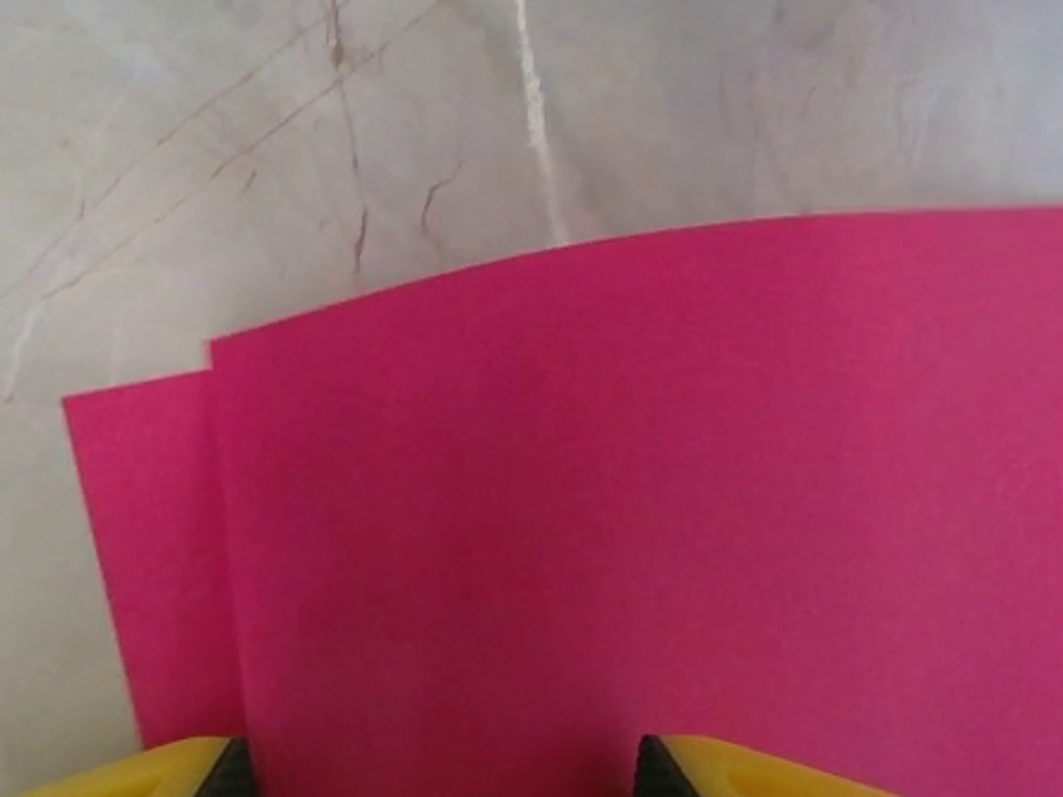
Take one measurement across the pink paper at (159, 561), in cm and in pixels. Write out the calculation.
Physical size ≈ 1.3 cm
Opposite edges: (103, 570), (224, 552)
Size in the image = √((224 - 103)² + (570 - 552)²) = 122 px
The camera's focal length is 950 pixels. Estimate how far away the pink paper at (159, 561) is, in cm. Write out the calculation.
Distance from the camera = focal length · physical size / size in the image = 950 · 1.3 / 122 = 10.1 cm
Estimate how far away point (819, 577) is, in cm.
12.9
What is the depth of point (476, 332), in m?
0.113
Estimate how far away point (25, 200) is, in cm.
9.8
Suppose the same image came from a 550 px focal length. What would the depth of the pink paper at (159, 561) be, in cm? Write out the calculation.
Distance from the camera = focal length · physical size / size in the image = 550 · 1.3 / 122 = 5.9 cm
